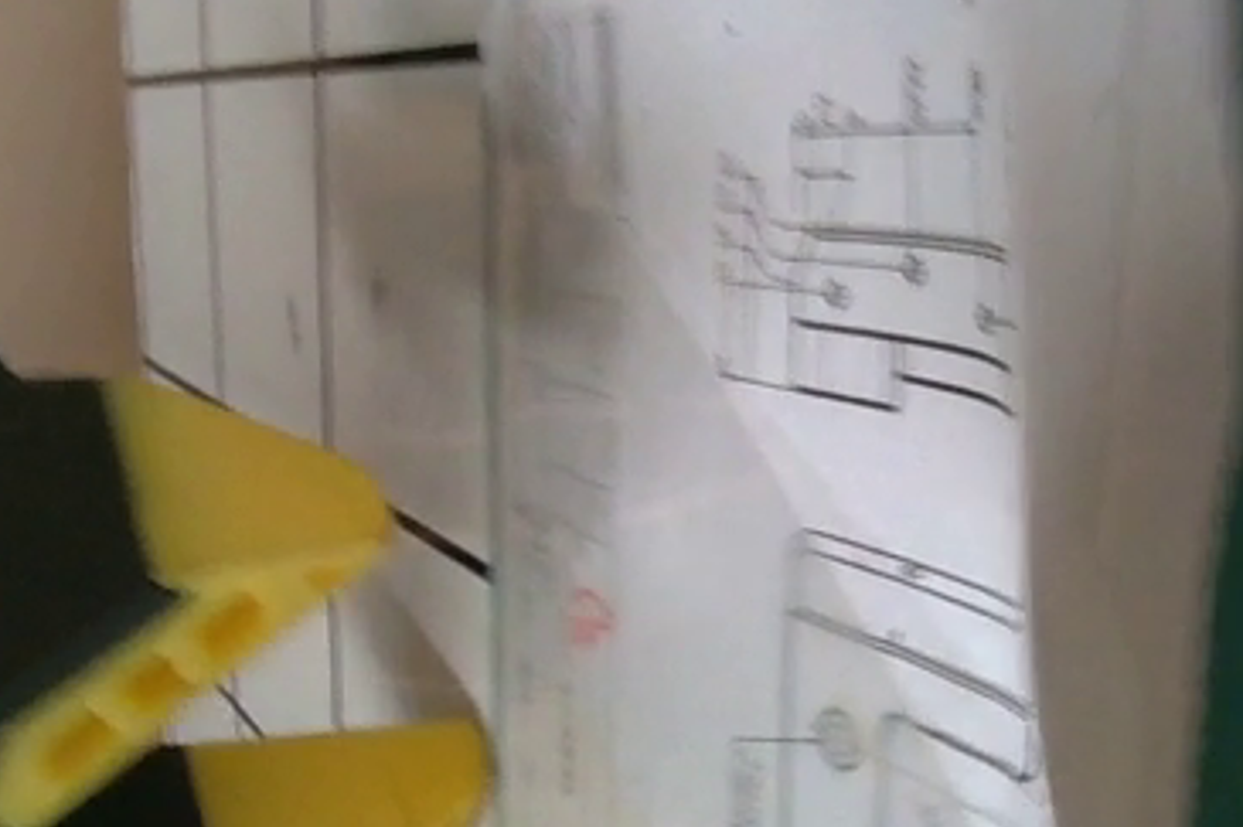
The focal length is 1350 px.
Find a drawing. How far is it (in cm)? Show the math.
Pixel: (870, 290)
Endpoints: (864, 120), (864, 406)
Apparent size = 406 - 120 = 286 px
Real size ≈ 3.5 cm
Depth = focal length · real size / apparent size = 1350 · 3.5 / 286 = 16.5 cm
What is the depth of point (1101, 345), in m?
0.134
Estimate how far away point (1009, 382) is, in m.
0.147
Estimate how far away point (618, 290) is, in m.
0.214
